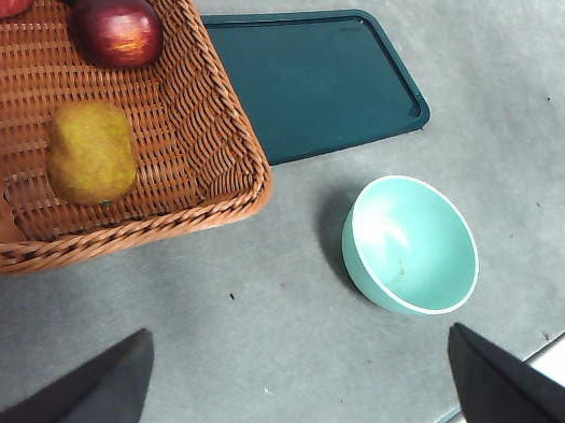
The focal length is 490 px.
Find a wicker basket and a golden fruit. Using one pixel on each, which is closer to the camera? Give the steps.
Wicker basket: pixel (221, 114), depth ≈ 36.7 cm
Golden fruit: pixel (92, 152), depth ≈ 30.6 cm
Comparison: 30.6 < 36.7
Closer to the camera: golden fruit
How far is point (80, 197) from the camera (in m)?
0.309
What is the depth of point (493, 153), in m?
0.577
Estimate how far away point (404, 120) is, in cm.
53.0
